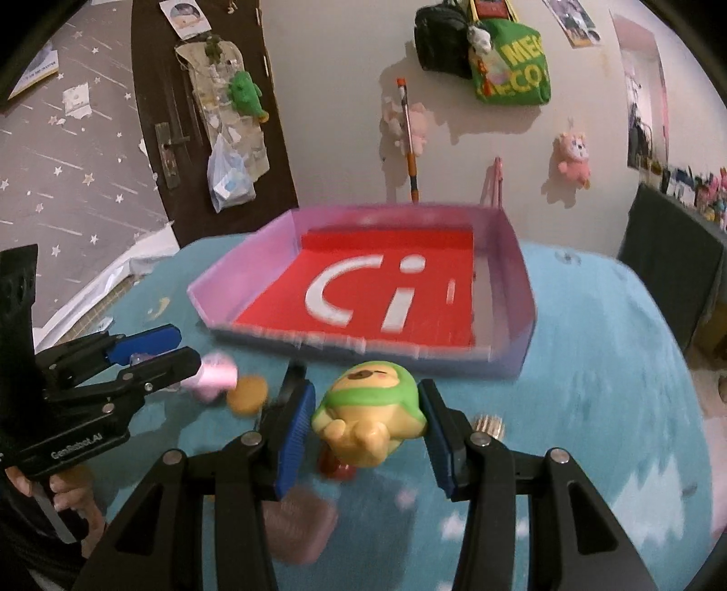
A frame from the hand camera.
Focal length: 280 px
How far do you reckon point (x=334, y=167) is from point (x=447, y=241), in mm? around 1173 millimetres
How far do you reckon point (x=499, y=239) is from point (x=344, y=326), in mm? around 224 millimetres
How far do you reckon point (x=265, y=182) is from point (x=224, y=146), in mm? around 357 millimetres
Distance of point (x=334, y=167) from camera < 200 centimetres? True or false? true
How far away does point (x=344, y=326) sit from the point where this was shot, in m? around 0.272 metres
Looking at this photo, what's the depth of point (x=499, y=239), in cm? around 31.5 centimetres
